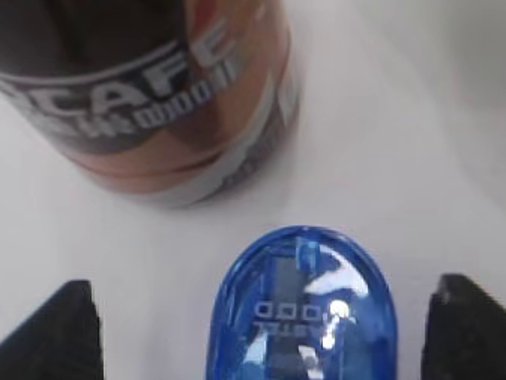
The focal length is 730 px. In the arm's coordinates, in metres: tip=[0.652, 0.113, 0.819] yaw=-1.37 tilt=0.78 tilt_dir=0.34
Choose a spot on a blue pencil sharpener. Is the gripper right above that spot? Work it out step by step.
Blue pencil sharpener: at (302, 338)
Where the gripper would land: (272, 314)
Gap right in the picture: about 0.006 m
Gap up in the picture: about -0.004 m
Picture right, in the arm's axes = (cos(yaw), sin(yaw)) = (cos(-1.37), sin(-1.37)) = (0.199, -0.980)
Picture up, in the arm's axes = (-sin(yaw), cos(yaw)) = (0.980, 0.199)
Move = gap right * picture right + gap up * picture up = 0.006 * (0.199, -0.980) + (-0.004) * (0.980, 0.199) = (-0.003, -0.007) m
Goal = tip + move = (0.652, 0.113) + (-0.003, -0.007) = (0.649, 0.106) m
Distance to move = sqrt((-0.003)^2 + (-0.007)^2) = 0.008 m
Lined up (within 0.02 m)? 0.008 < 0.02, so yes
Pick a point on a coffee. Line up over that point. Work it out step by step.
Coffee: at (113, 8)
Where the gripper would land: (272, 314)
Gap right in the picture: about -0.014 m
Gap up in the picture: about 0.035 m
Picture right, in the arm's axes = (cos(yaw), sin(yaw)) = (cos(-1.37), sin(-1.37)) = (0.199, -0.980)
Picture up, in the arm's axes = (-sin(yaw), cos(yaw)) = (0.980, 0.199)
Move = gap right * picture right + gap up * picture up = -0.014 * (0.199, -0.980) + 0.035 * (0.980, 0.199) = (0.032, 0.021) m
Goal = tip + move = (0.652, 0.113) + (0.032, 0.021) = (0.684, 0.134) m
Distance to move = sqrt(0.032^2 + 0.021^2) = 0.038 m
Lined up before the move (within 0.02 m)? 0.038 >= 0.02, so no
